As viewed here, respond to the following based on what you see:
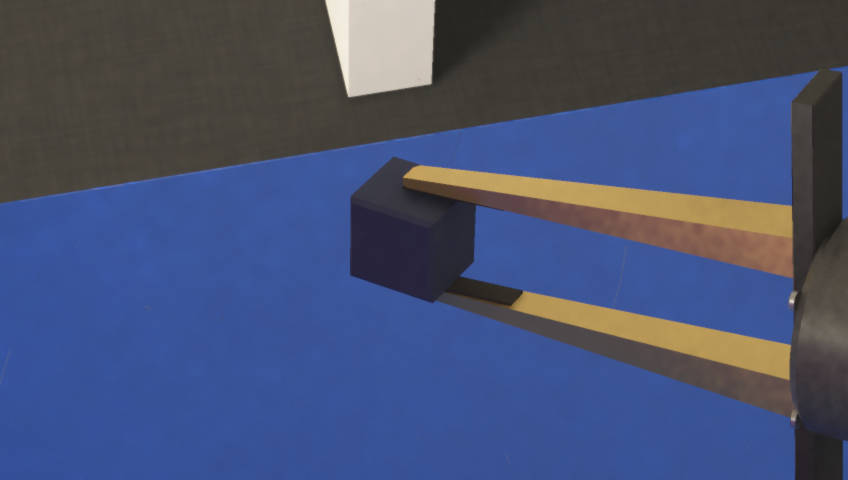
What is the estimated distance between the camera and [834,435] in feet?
2.282

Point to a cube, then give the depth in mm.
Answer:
(408,235), 744 mm

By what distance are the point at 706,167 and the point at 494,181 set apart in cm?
18.3

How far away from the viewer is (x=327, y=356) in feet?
2.845

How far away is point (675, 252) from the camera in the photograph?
2.918ft

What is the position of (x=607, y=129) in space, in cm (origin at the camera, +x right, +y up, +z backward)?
(5.9, 3.5, -91.3)

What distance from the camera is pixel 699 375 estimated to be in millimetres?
726

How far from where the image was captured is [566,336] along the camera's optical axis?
744 millimetres

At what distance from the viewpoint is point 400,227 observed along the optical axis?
2.442 feet

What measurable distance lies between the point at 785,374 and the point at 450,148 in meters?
0.220

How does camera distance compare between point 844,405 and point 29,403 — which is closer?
point 844,405

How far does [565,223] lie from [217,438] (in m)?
0.171

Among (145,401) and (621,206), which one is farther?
(145,401)

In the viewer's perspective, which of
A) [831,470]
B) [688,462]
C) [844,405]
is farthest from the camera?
[688,462]

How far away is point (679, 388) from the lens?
0.864 metres

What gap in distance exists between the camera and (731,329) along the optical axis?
0.875 metres

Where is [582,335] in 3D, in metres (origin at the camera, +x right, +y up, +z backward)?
(0.041, -0.025, -0.741)

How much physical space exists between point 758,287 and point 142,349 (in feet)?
0.624
